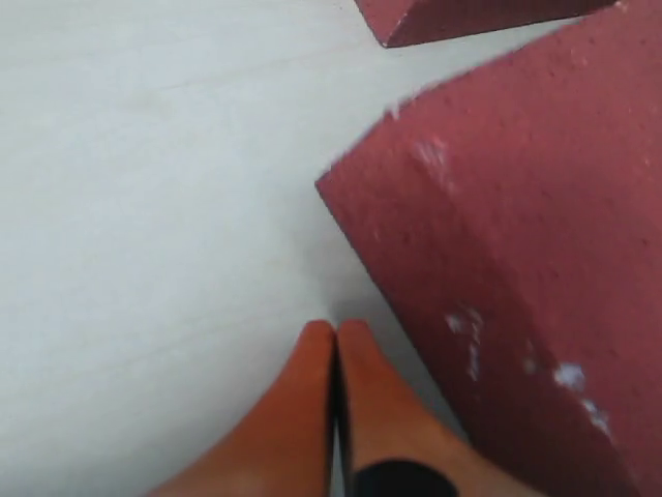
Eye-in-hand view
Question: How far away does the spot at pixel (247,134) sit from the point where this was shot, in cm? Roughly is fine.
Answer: 15 centimetres

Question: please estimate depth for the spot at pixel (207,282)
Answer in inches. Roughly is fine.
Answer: 5 inches

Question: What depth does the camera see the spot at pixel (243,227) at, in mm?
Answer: 140 millimetres

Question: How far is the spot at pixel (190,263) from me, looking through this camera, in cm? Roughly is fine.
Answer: 13 centimetres

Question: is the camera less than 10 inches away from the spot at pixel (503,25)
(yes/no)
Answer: Yes

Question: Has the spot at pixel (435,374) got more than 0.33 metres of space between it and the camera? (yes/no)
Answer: No

